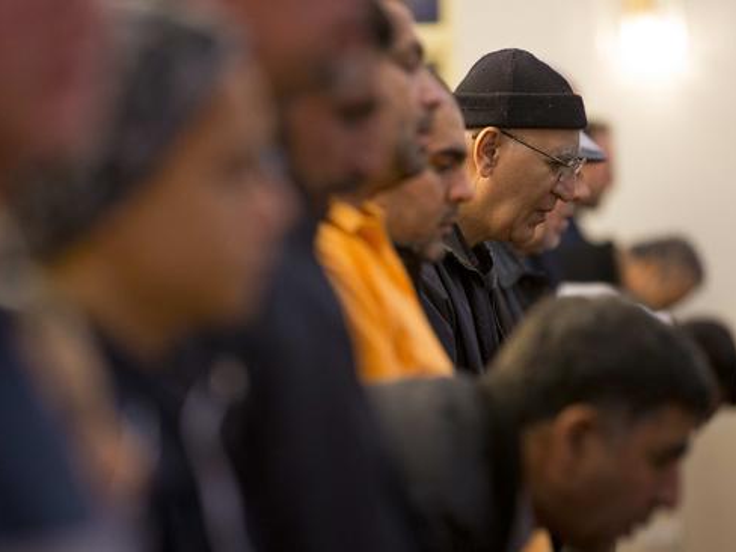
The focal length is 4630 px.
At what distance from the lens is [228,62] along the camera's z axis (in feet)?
13.8

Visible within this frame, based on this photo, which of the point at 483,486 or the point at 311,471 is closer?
the point at 311,471

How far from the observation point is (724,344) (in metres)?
11.2

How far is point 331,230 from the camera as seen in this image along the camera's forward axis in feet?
21.6

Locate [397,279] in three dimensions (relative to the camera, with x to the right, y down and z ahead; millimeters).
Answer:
(43, 5, 6692)

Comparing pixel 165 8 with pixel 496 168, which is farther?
pixel 496 168

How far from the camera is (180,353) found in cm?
465

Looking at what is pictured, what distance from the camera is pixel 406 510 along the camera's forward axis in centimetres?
601

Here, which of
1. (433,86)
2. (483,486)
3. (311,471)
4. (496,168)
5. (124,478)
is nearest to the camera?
(124,478)

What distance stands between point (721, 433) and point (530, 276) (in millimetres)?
10882

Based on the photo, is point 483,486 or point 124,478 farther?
point 483,486

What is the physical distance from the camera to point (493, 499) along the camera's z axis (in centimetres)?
637

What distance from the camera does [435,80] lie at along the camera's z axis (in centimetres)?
785

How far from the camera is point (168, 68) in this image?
13.7ft

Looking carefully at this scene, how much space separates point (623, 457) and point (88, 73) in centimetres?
294

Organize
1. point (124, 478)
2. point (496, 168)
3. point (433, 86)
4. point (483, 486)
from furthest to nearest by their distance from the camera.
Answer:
point (496, 168), point (433, 86), point (483, 486), point (124, 478)

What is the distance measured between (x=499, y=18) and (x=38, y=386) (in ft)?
57.5

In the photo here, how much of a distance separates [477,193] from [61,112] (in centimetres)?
623

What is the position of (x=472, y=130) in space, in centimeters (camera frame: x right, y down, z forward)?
(23, -32, 1018)

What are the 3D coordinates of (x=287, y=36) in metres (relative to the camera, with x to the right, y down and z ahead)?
(-0.09, -0.26, 5.04)

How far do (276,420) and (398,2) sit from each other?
1805 mm

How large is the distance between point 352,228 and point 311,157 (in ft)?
3.97

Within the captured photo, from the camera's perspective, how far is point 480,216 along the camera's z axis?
9648 mm
